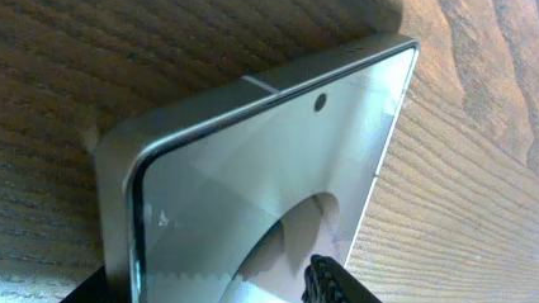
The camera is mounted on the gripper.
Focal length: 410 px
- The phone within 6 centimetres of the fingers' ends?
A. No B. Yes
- B
